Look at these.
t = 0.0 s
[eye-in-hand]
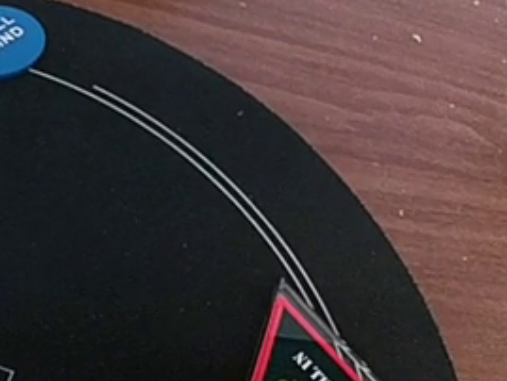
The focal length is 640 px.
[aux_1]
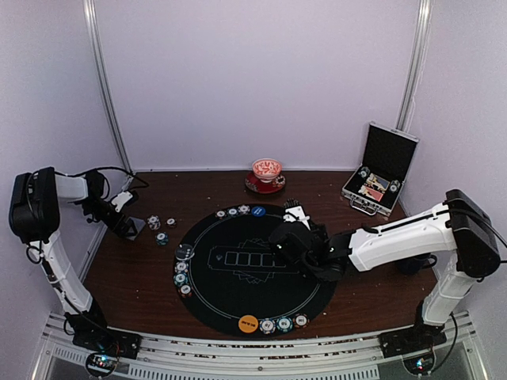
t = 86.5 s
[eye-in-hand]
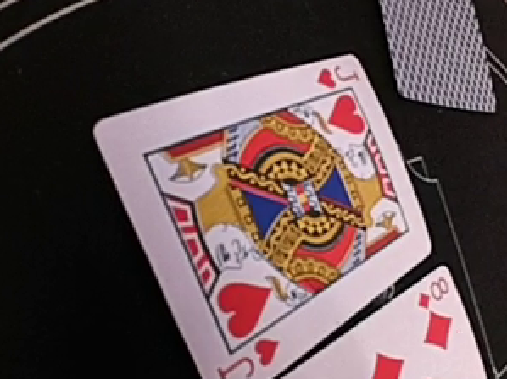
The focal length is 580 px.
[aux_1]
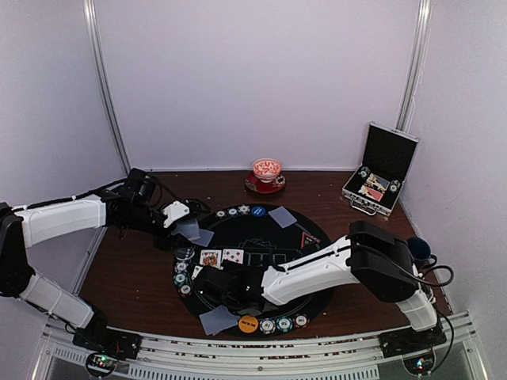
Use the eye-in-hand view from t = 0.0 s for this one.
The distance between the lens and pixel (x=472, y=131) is 344 millimeters.
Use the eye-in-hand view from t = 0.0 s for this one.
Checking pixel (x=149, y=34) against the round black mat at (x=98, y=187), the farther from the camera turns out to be pixel (x=149, y=34).
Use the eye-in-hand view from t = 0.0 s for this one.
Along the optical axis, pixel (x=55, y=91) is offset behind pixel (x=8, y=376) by 74 millimeters.
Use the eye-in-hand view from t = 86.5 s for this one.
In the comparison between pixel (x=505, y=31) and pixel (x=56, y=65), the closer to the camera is pixel (x=56, y=65).
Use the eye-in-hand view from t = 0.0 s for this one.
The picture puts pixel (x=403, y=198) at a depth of 301 millimeters.
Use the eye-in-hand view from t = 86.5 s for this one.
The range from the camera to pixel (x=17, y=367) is 86 millimeters.
